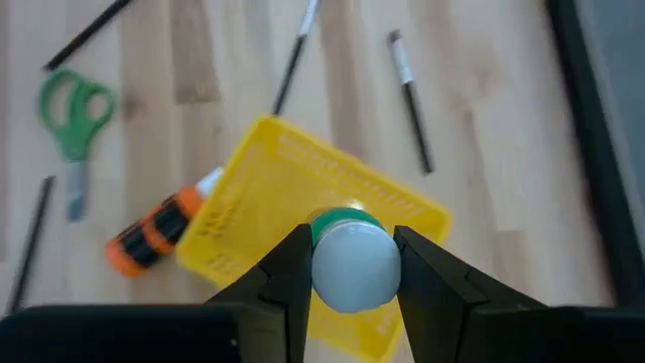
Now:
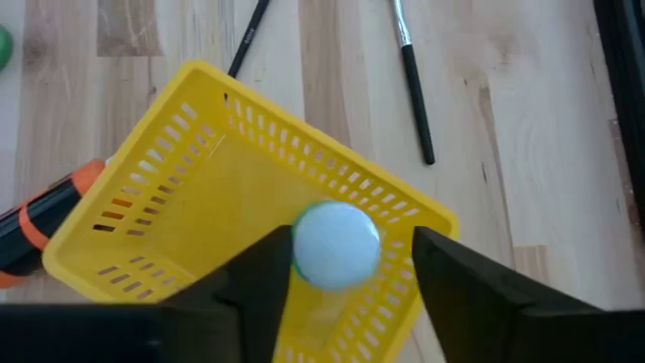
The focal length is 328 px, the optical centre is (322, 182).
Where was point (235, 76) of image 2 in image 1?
[278, 112]
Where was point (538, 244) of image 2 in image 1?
[515, 229]
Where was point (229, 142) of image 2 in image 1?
[278, 165]
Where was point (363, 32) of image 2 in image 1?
[373, 73]
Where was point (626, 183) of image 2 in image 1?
[582, 179]
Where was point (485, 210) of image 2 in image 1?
[473, 206]
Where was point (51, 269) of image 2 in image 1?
[181, 261]
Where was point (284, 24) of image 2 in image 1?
[313, 71]
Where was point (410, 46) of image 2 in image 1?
[412, 82]
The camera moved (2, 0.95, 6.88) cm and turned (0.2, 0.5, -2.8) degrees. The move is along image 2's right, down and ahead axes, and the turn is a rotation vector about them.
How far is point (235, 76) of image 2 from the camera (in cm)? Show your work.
Same point in image 1: (278, 112)
Lens distortion: small
Corrected for the turn = (278, 112) rotated by (-0.2, -0.5, 2.8) degrees = (279, 111)
Disparity in x = 279 - 235 = 44 px
Pixels from centre = 279 - 322 = -43 px
Depth = (focal length * move right - pixels from centre * move ahead) / disparity = (328 * 2 - (-43) * 6.88) / 44 = (656 - (-295.84)) / 44 = 951.84 / 44 = 21.6 cm
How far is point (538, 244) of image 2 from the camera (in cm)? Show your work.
Same point in image 1: (515, 229)
Lens distortion: small
Corrected for the turn = (515, 229) rotated by (-0.2, -0.5, 2.8) degrees = (509, 239)
Disparity in x = 509 - 538 = -29 px
Pixels from centre = 509 - 322 = 187 px
Depth = (focal length * move right - pixels from centre * move ahead) / disparity = (328 * 2 - 187 * 6.88) / (-29) = (656 - 1286.56) / (-29) = -630.56 / (-29) = 21.7 cm
